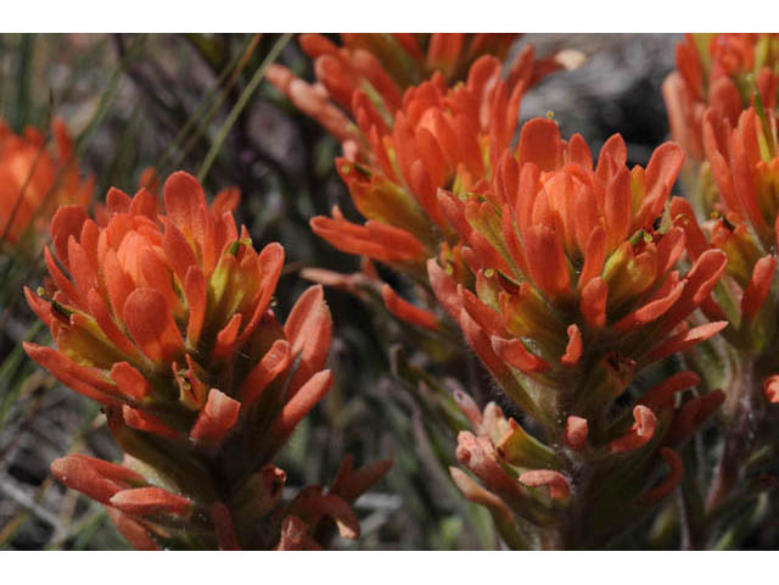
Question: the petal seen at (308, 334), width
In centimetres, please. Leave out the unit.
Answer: 0.8

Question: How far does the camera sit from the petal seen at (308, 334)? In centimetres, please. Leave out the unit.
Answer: 24.4

